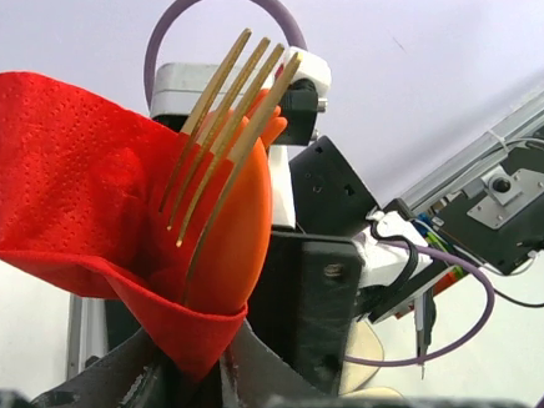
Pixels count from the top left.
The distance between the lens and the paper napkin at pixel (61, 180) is 10 centimeters.
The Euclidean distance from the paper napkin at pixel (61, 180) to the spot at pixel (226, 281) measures 4 centimeters.
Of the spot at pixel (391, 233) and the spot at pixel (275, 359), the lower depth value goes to the spot at pixel (275, 359).
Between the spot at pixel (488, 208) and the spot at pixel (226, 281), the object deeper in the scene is the spot at pixel (488, 208).
